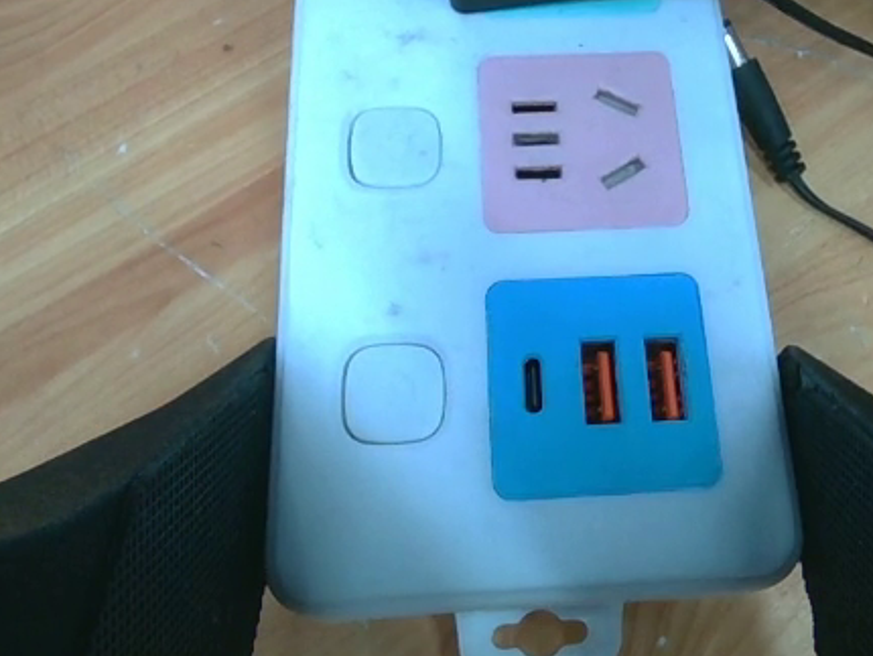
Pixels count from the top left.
Sliding a ruler held flat across the picture from its bottom edge upward, which of the pink outlet near <579, 112> or the blue USB block near <595, 342> does the ruler reach first?
the blue USB block
Discarding the one that sits lower in the picture, which of the blue USB block near <595, 342> or the power strip near <530, 464> is kept?
the blue USB block
If something struck the blue USB block near <595, 342> on its left as seen in the photo, would the blue USB block near <595, 342> move toward the middle or the edge of the frame?
the edge
